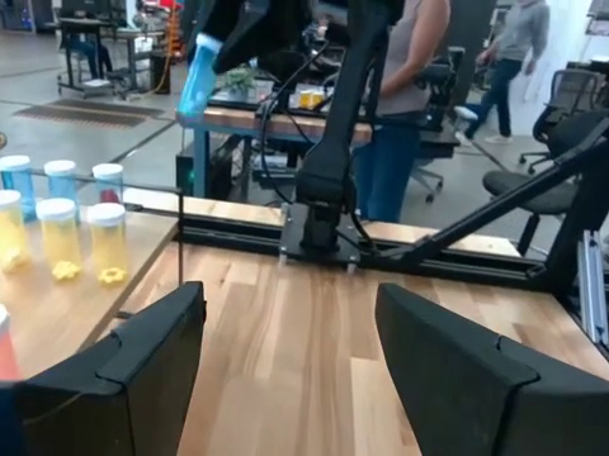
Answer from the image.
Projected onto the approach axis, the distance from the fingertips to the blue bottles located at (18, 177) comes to 27.3 centimetres.
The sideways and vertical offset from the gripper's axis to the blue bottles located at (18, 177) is 23.4 centimetres to the left and 2.7 centimetres down.
